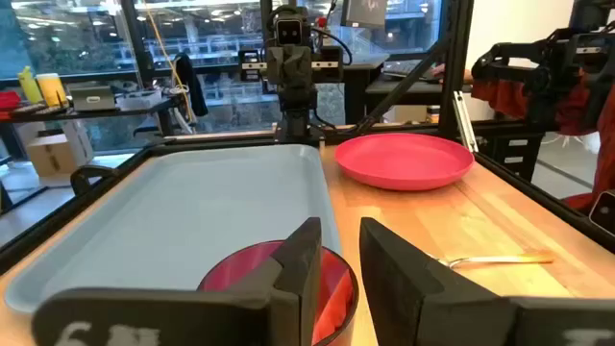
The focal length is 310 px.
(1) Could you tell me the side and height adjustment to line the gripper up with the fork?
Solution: Right: 24.3 centimetres and down: 14.4 centimetres.
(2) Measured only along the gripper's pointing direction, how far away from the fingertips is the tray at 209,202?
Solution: About 36.1 centimetres.
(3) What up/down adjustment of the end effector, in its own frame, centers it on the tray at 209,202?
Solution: Down: 15.6 centimetres.
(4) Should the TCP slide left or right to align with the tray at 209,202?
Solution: Left.
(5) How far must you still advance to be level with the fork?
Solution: About 19.4 centimetres.
